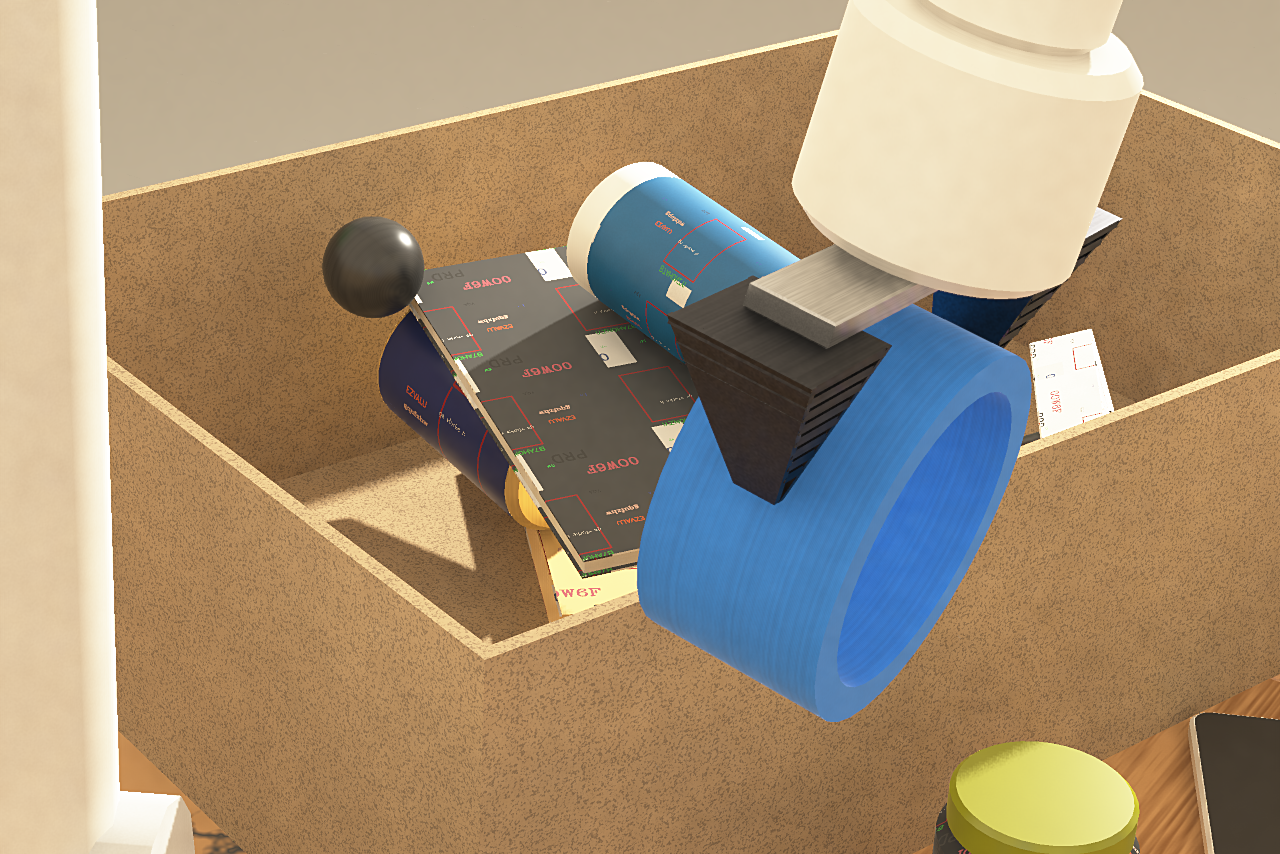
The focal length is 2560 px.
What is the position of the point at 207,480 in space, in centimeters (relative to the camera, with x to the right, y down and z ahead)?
(-15.9, 2.0, 93.9)

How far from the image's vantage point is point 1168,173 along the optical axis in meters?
1.322

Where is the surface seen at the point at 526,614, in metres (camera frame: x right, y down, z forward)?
(-0.051, 0.085, 1.157)

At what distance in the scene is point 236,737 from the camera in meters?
0.976

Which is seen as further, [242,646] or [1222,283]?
[1222,283]

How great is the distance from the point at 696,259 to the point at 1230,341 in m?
0.353

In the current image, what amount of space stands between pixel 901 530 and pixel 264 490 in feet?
1.118

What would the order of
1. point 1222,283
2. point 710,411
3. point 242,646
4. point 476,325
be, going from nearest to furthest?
point 710,411
point 242,646
point 476,325
point 1222,283

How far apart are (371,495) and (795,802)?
0.364 meters

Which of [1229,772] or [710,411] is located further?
[1229,772]

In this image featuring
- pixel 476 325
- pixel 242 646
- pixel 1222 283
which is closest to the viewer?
pixel 242 646

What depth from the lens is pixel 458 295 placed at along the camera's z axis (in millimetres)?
1181

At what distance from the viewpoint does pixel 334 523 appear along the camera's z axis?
1.221 m

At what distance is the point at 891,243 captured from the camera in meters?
0.534

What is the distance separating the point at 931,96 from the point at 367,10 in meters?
3.864

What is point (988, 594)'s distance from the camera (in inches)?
38.61

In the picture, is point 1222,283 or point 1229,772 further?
point 1222,283

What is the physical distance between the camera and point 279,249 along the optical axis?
3.932 feet

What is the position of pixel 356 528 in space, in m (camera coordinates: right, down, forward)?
(-0.135, 0.048, 1.217)

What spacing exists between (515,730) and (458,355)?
1.089 feet

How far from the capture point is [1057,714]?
1.046m

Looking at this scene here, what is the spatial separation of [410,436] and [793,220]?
262mm

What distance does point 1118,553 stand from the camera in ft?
3.371
